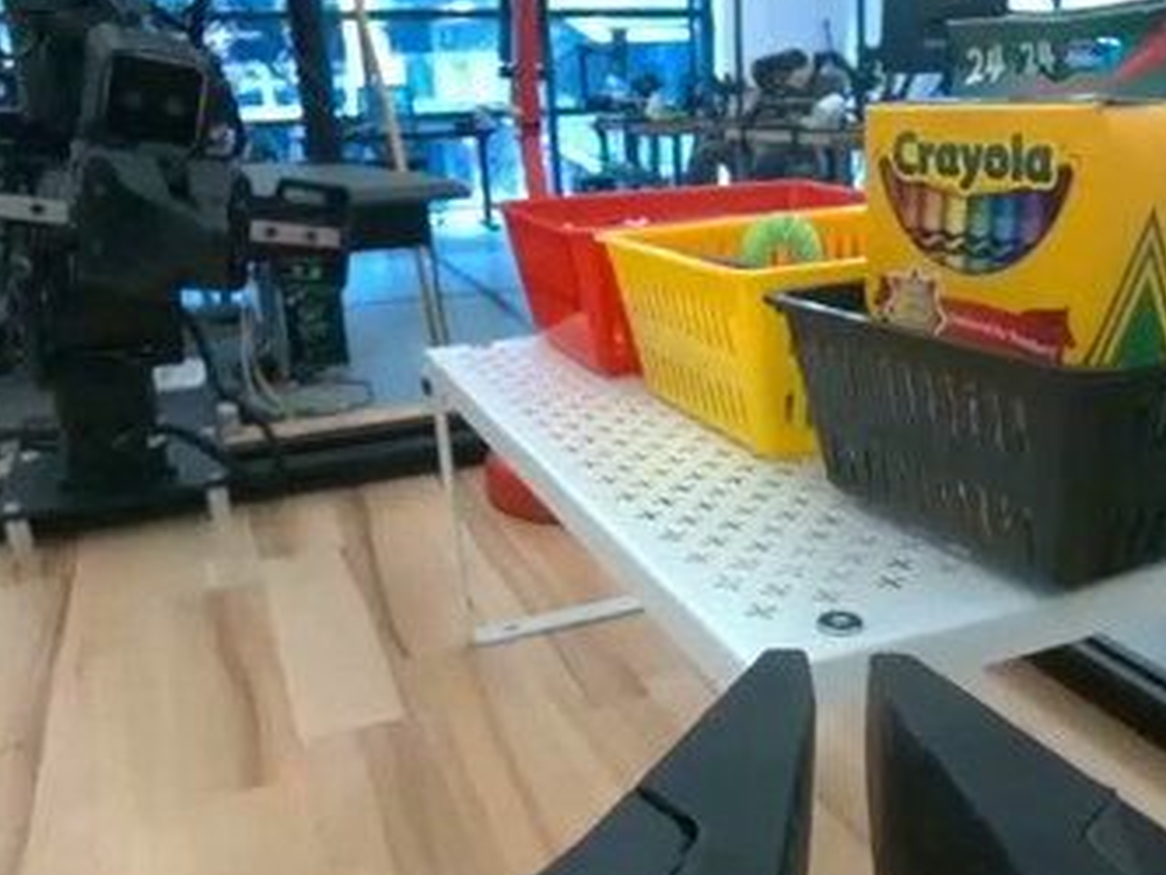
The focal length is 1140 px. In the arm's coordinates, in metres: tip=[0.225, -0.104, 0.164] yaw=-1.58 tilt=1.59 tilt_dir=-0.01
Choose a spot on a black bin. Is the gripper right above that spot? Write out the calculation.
Black bin: pixel (1143, 421)
Going straight down, the gripper lands: below the image
Gap right in the image ≈ 0.067 m
Gap up in the image ≈ 0.118 m
Image right, in the arm's axes = (cos(yaw), sin(yaw)) = (cos(-1.58), sin(-1.58)) = (-0.009, -1.000)
Image up, in the arm's axes = (-sin(yaw), cos(yaw)) = (1.000, -0.009)
Move = gap right · image right + gap up · image up = 0.067 · (-0.009, -1.000) + 0.118 · (1.000, -0.009) = (0.117, -0.068) m
Goal = tip + move = (0.225, -0.104) + (0.117, -0.068) = (0.342, -0.172) m
Distance to move = √(0.117² + (-0.068)²) = 0.135 m
Lined up (within 0.02 m)? 0.135 ≥ 0.02, so no
